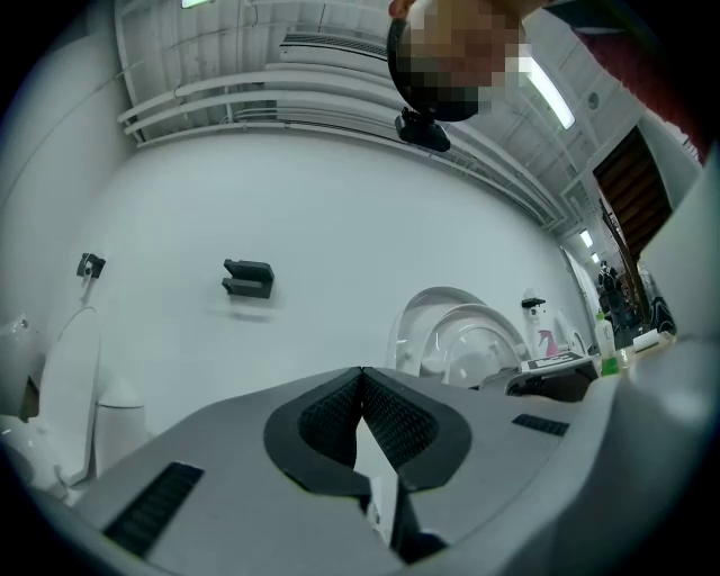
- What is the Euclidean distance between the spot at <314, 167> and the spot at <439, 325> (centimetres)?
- 129.3 cm
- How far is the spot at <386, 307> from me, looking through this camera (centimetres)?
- 71.3 cm
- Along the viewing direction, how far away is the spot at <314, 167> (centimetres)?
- 105.8 cm
